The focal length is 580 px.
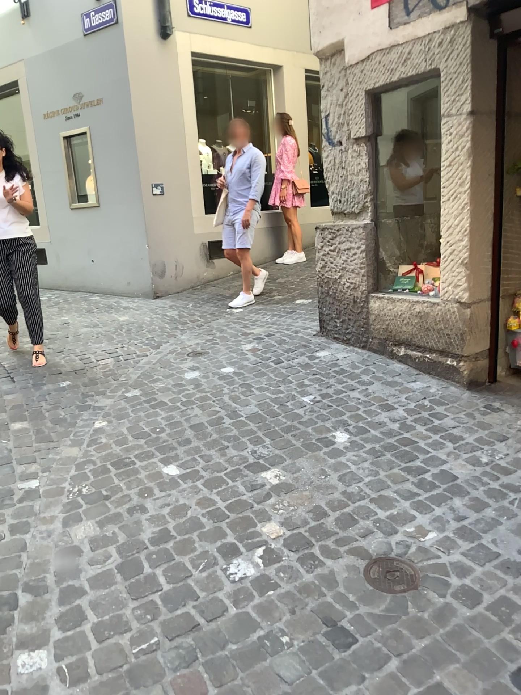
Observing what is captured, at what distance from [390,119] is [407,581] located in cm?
293

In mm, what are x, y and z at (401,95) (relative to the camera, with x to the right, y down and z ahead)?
(881, -1575, 3635)

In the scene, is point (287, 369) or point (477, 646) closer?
point (477, 646)

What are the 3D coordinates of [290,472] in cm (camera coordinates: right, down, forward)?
(13, 56, 256)

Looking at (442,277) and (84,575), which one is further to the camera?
(442,277)

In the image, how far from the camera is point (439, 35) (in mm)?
3068

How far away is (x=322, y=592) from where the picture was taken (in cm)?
185

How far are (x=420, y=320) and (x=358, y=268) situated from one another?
601mm

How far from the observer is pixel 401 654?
160 cm

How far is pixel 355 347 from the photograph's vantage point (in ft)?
13.3

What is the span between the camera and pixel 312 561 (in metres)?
1.99

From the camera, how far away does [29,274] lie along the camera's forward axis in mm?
4301

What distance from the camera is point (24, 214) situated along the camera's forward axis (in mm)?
4219

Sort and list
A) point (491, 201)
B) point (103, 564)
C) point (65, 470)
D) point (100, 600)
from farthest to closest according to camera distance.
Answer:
point (491, 201), point (65, 470), point (103, 564), point (100, 600)

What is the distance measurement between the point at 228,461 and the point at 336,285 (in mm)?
1828

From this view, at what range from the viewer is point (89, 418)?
3252 millimetres

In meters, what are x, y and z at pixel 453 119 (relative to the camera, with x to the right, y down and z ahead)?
(1.02, -1.21, 3.09)

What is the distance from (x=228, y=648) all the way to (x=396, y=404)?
5.90 ft

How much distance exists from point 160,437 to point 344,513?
1.12m

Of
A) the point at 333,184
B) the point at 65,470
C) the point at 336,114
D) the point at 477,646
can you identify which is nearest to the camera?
the point at 477,646

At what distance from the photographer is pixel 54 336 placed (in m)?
4.99

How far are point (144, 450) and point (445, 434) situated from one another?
147cm

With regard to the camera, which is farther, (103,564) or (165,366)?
(165,366)
